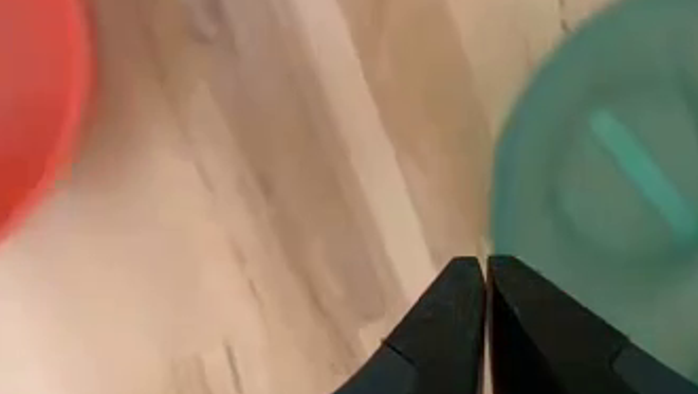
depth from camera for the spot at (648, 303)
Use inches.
11.8

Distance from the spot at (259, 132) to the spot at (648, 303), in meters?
0.189

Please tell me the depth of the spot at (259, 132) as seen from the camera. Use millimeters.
296

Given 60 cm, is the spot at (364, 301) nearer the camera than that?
Yes

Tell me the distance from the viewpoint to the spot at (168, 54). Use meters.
0.289

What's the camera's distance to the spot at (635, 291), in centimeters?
30.5

